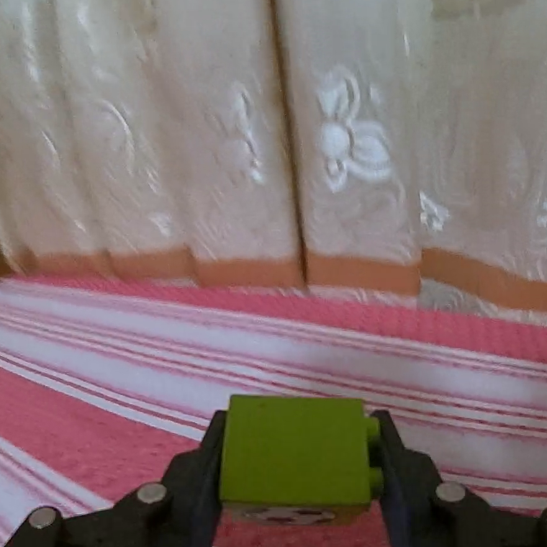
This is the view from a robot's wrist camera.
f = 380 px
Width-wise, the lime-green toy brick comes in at four centimetres.
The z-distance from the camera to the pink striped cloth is twenty-two centimetres.
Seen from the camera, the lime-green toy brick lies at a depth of nine centimetres.
